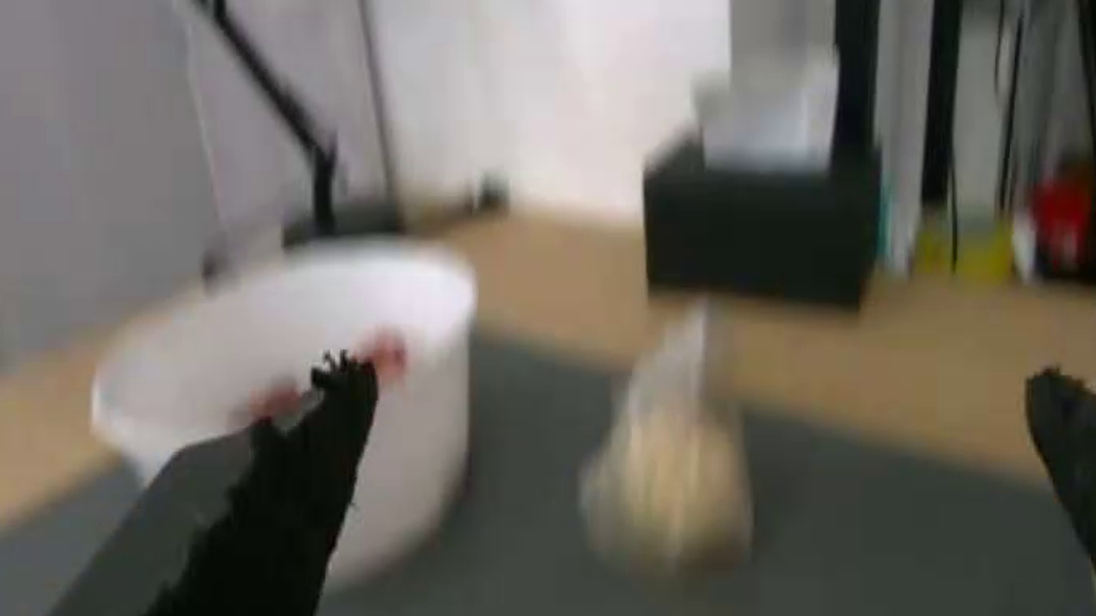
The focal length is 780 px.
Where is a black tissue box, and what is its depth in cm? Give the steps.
Location: (729, 230)
Edge pixels: (644, 211), (878, 231)
Apparent span = sqrt((878 - 644)^2 + (231 - 211)^2) = 235 px
Actual span ≈ 21.3 cm
Depth = focal length * actual span / apparent span = 780 * 21.3 / 235 = 70.7 cm
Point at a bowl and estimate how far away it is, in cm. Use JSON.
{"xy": [177, 382], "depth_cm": 52.3}
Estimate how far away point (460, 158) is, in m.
1.032
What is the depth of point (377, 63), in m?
1.062
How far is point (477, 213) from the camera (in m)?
0.969
